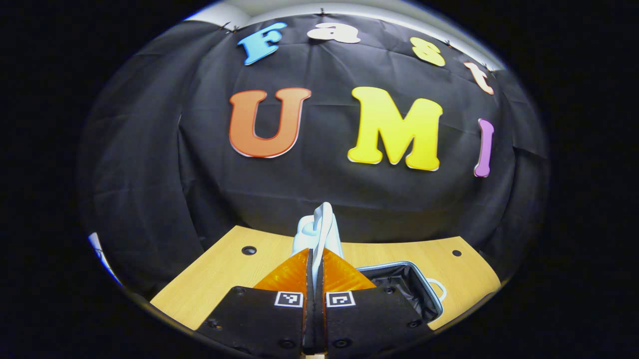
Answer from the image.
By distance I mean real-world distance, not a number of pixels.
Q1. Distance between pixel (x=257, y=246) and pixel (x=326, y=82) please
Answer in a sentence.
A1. The segment joining pixel (x=257, y=246) and pixel (x=326, y=82) has a length of 67.9 cm.

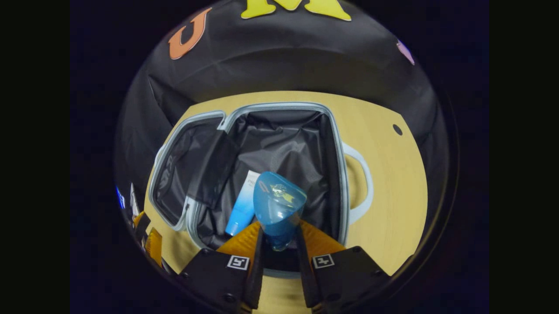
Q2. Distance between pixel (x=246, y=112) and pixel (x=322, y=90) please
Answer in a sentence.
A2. The segment joining pixel (x=246, y=112) and pixel (x=322, y=90) has a length of 31.2 cm.

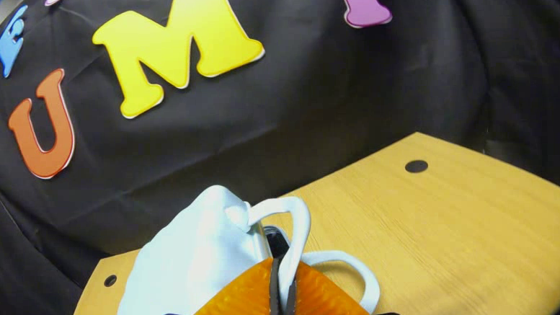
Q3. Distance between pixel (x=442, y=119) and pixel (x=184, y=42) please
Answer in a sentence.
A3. The segment joining pixel (x=442, y=119) and pixel (x=184, y=42) has a length of 70.6 cm.

